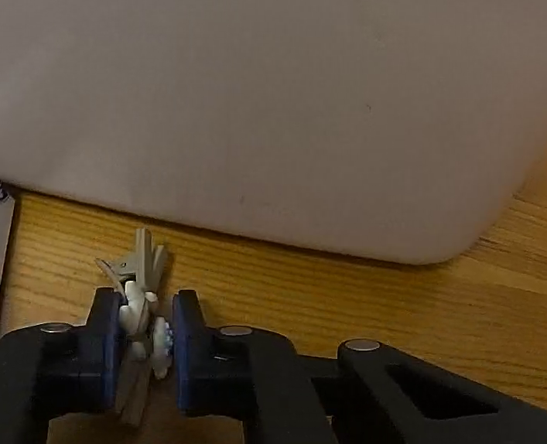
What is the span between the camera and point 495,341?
0.191 m

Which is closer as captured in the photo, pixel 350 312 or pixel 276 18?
pixel 276 18

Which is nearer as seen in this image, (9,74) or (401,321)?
(9,74)

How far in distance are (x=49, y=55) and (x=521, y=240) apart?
0.623ft

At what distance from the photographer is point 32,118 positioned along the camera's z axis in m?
0.148

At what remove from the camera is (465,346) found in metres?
0.188

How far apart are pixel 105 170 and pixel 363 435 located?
113mm

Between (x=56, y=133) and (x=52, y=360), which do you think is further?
(x=56, y=133)

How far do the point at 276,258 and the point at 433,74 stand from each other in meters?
0.091

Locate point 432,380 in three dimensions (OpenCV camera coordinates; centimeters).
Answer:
(2.6, 2.5, 8.6)

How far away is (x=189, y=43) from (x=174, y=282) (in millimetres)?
84

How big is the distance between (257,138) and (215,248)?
5.7cm

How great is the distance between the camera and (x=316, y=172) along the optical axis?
0.508 ft

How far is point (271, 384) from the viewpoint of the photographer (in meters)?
0.083

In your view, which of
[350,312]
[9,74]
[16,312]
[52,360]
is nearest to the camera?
[52,360]

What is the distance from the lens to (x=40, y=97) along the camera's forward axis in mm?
140

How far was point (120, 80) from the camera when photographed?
13.3 centimetres

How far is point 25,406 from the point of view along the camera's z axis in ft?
0.225

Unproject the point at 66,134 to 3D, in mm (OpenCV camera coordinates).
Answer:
(-57, -24, 152)

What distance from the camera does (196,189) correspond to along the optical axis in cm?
16.7

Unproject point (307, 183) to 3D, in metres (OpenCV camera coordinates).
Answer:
(0.009, -0.010, 0.160)

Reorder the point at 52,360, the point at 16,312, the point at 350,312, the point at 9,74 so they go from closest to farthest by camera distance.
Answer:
the point at 52,360 → the point at 9,74 → the point at 16,312 → the point at 350,312

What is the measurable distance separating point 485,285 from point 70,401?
16.2 centimetres
